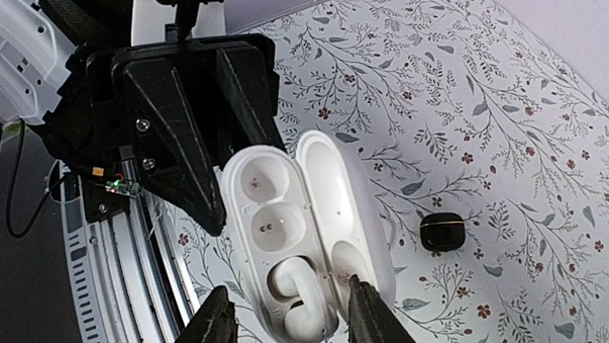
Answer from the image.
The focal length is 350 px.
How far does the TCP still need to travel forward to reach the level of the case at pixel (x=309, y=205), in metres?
0.019 metres ahead.
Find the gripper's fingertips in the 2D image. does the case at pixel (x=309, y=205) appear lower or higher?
In the 2D image, the case at pixel (x=309, y=205) appears higher than the gripper's fingertips.
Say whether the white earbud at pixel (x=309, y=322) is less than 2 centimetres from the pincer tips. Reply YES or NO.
YES
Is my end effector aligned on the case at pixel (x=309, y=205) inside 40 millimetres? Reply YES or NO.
YES
